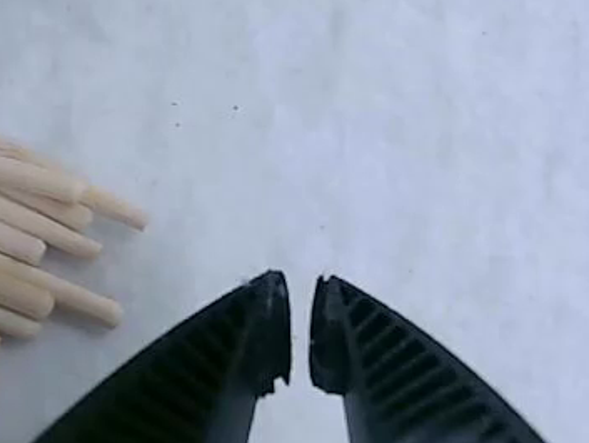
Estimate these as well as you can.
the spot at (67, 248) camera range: 17 centimetres
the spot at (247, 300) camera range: 13 centimetres
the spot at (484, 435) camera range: 9 centimetres
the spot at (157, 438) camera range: 10 centimetres
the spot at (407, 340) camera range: 11 centimetres
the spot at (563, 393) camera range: 19 centimetres
